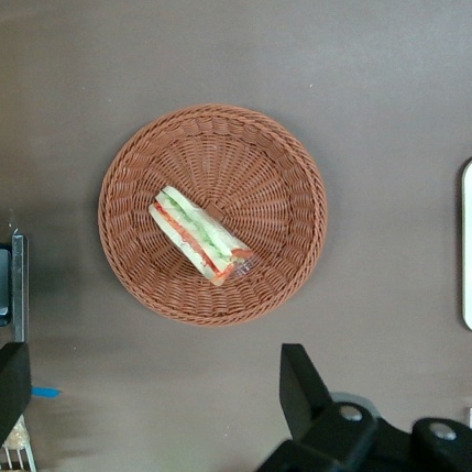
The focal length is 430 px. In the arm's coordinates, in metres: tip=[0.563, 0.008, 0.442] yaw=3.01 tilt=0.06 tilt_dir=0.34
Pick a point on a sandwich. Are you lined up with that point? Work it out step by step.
Sandwich: at (201, 234)
Going straight down, the gripper lands at: (196, 191)
Gap right in the image: about 0.009 m
Gap up in the image: about -0.042 m
Image right, in the arm's axes = (cos(yaw), sin(yaw)) = (cos(3.01), sin(3.01)) = (-0.991, 0.131)
Image up, in the arm's axes = (-sin(yaw), cos(yaw)) = (-0.131, -0.991)
Move = gap right * image right + gap up * image up = 0.009 * (-0.991, 0.131) + (-0.042) * (-0.131, -0.991) = (-0.003, 0.043) m
Goal = tip + move = (0.563, 0.008) + (-0.003, 0.043) = (0.560, 0.051) m
Length of the move = sqrt((-0.003)^2 + 0.043^2) = 0.043 m
Lined up (within 0.02 m)? 0.043 >= 0.02, so no
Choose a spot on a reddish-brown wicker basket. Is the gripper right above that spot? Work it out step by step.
Reddish-brown wicker basket: at (285, 154)
Going straight down, the gripper lands at: (196, 191)
Gap right in the image: about 0.113 m
Gap up in the image: about 0.050 m
Image right, in the arm's axes = (cos(yaw), sin(yaw)) = (cos(3.01), sin(3.01)) = (-0.991, 0.131)
Image up, in the arm's axes = (-sin(yaw), cos(yaw)) = (-0.131, -0.991)
Move = gap right * image right + gap up * image up = 0.113 * (-0.991, 0.131) + 0.050 * (-0.131, -0.991) = (-0.119, -0.035) m
Goal = tip + move = (0.563, 0.008) + (-0.119, -0.035) = (0.444, -0.027) m
Length of the move = sqrt((-0.119)^2 + (-0.035)^2) = 0.124 m
Lined up (within 0.02 m)? 0.124 >= 0.02, so no
